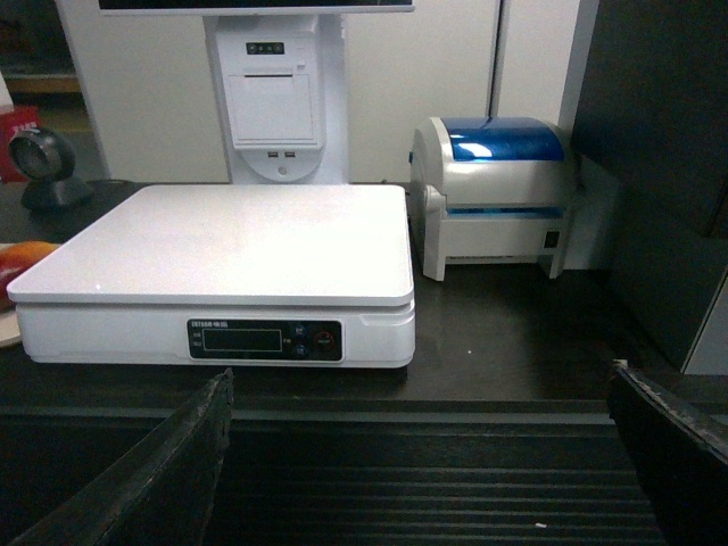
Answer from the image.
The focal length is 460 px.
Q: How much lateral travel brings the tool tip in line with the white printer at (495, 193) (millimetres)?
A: 122mm right
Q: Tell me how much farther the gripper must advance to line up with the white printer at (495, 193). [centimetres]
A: About 42cm
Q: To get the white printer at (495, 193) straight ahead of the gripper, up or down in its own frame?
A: Down
